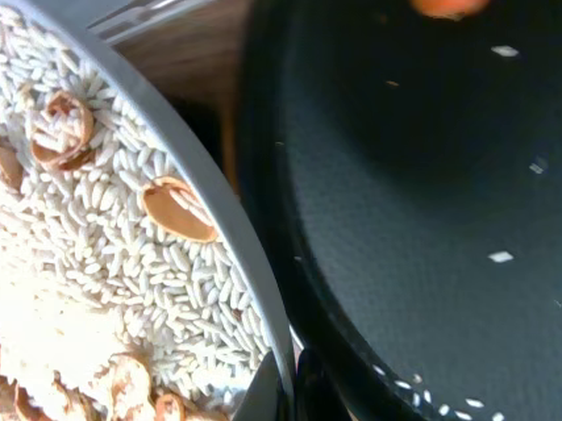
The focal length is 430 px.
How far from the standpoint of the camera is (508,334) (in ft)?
0.632

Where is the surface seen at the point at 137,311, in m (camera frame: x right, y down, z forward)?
(-0.038, 0.027, 0.114)

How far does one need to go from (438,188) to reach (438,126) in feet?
0.092

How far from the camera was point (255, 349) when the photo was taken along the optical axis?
0.321ft

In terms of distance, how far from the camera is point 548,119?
0.170 metres

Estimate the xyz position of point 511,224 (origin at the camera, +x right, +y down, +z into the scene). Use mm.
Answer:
(102, 6, 184)

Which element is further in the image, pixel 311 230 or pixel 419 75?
pixel 311 230

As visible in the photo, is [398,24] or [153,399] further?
[398,24]

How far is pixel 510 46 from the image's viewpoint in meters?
0.171

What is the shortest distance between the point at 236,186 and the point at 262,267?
164mm

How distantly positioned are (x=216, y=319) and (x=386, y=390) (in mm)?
164

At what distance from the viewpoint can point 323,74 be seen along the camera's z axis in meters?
0.213

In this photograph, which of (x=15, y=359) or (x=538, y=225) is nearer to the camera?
(x=15, y=359)

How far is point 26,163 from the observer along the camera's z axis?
0.110 meters

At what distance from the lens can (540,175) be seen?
17.5 centimetres

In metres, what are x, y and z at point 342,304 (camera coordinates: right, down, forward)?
(0.034, 0.052, 0.232)

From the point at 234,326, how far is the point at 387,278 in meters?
0.134

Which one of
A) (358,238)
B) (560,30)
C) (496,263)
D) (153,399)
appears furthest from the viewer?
(358,238)

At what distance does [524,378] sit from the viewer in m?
0.193

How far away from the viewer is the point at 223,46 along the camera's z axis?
9.55 inches

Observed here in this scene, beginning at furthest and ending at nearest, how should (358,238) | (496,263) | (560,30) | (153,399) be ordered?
(358,238) → (496,263) → (560,30) → (153,399)

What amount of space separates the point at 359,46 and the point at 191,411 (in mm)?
169

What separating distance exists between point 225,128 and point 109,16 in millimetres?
101
